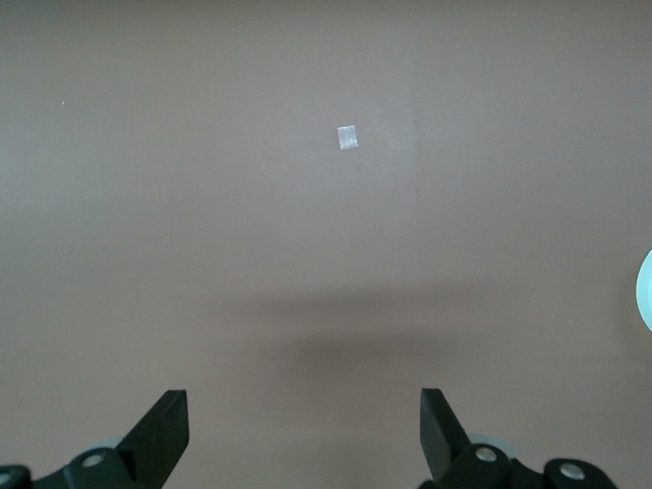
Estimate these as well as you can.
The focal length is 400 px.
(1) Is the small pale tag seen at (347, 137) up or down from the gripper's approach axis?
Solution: Up.
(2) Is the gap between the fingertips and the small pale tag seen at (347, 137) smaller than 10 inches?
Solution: No.
